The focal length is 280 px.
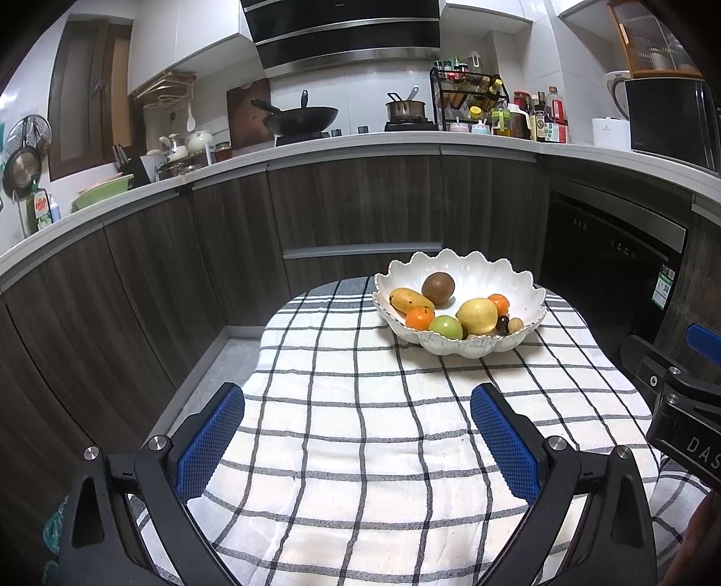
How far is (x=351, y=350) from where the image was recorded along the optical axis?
0.413 meters

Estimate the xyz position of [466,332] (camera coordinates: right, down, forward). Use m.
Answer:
(0.160, 0.038, 0.385)

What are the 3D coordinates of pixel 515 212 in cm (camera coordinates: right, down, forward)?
(56.5, -33.4, 83.0)

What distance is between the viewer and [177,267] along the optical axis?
90.0 cm

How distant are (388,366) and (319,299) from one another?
9.28 inches

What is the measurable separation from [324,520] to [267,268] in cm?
98.0

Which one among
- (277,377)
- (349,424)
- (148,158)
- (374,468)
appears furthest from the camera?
(148,158)

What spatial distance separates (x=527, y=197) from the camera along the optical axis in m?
0.790

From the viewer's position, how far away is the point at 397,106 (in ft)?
2.916

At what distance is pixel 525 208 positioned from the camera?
0.812 m

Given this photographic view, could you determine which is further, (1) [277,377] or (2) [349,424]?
(1) [277,377]

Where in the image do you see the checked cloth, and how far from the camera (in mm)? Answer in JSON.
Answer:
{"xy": [361, 451], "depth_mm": 262}

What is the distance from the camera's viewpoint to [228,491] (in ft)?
0.714

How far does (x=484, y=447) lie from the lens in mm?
244

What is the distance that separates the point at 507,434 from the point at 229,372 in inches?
47.19

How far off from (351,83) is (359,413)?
1489 mm

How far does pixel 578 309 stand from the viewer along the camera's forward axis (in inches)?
25.67

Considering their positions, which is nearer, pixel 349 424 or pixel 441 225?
pixel 349 424
